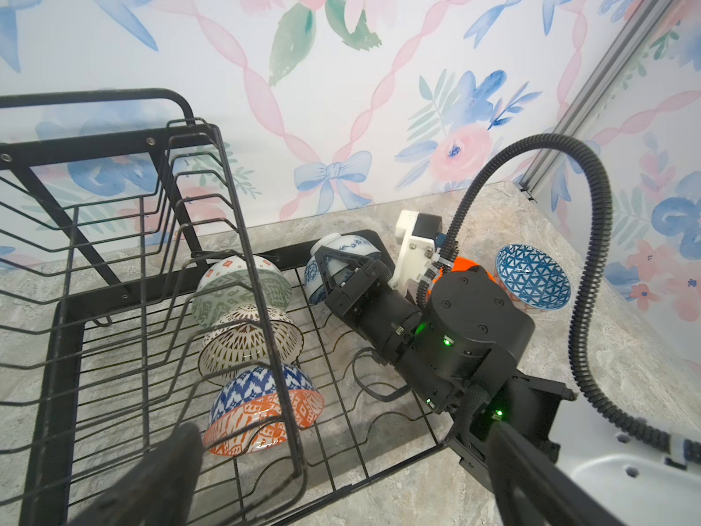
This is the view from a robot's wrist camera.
Q1. which is nearer, the point at (490, 363) or the point at (253, 97)
Tell me briefly.
A1. The point at (490, 363).

Q2. From where this photo was taken, how far away is the point at (152, 85)? Give it in inches. Tell me briefly.
A2. Maybe 13.5 inches.

Q3. Which is at less depth: the point at (232, 477) or the point at (355, 88)? Tell me briefly.
A3. Going with the point at (232, 477).

Q4. Tell me which of the point at (662, 238) and the point at (323, 375) sits nearer to the lens. Tell me briefly.
A4. The point at (323, 375), by the look of it.

Q5. In three-dimensional space, how far apart are the point at (253, 97) and the point at (355, 88)? Give it in inches. Answer in a sentence.
A5. I'd say 5.7 inches.

